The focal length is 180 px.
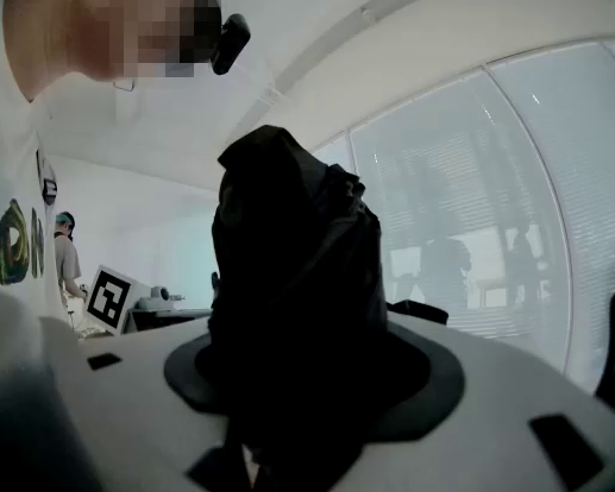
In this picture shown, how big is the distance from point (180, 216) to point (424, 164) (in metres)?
2.991

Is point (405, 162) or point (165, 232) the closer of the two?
point (405, 162)

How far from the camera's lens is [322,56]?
1445 millimetres

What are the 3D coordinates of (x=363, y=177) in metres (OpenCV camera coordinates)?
(0.408, -0.499, 1.213)

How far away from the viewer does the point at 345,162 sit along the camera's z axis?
1.332 m

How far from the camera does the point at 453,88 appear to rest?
68.1 centimetres

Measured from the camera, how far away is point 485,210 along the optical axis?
658mm

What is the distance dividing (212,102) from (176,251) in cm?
210.0

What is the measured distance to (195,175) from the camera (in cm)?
254.8

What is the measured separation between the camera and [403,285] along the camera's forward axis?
98.6 centimetres

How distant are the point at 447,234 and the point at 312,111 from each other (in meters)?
1.808

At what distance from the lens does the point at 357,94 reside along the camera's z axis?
4.053 ft

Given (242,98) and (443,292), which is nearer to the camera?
(443,292)

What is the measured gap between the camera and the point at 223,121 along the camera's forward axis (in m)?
2.249

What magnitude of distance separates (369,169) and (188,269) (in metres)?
2.556

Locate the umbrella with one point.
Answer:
(288, 276)

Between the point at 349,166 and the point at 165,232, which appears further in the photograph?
the point at 165,232

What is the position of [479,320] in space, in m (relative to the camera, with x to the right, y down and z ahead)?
(0.865, 0.416, 0.666)
